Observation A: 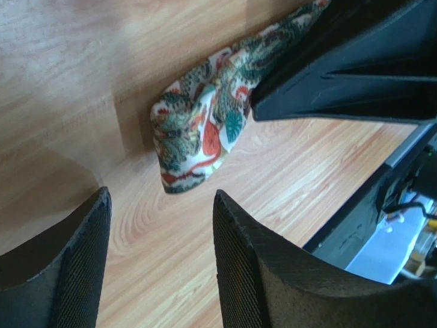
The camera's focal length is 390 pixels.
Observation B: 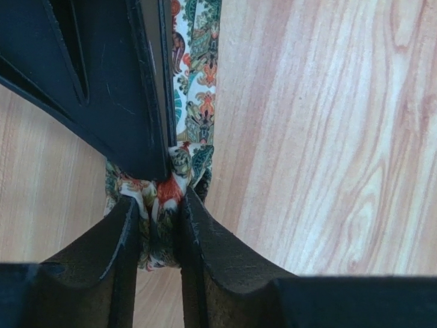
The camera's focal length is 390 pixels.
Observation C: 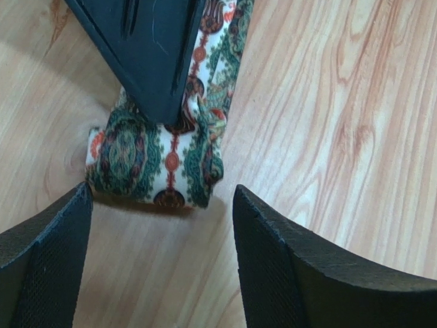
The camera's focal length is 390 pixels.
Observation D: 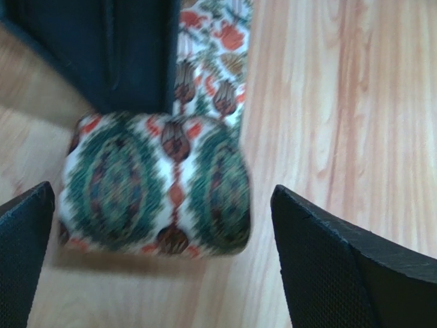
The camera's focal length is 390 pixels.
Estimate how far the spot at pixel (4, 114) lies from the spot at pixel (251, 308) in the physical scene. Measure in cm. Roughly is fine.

Around 13 centimetres

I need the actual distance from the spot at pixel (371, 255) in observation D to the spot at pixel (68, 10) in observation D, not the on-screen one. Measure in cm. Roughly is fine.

Around 12 centimetres

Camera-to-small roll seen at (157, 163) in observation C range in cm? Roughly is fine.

Around 14 centimetres

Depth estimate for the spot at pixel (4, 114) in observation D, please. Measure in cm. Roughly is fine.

Around 16 centimetres

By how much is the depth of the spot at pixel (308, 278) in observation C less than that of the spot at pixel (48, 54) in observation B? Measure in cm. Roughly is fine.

3 centimetres

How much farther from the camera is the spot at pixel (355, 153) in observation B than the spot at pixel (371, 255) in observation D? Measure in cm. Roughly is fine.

8 centimetres

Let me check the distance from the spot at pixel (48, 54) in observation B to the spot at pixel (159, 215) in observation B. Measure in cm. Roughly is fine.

Around 6 centimetres

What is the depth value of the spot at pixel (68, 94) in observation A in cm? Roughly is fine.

Around 12 centimetres

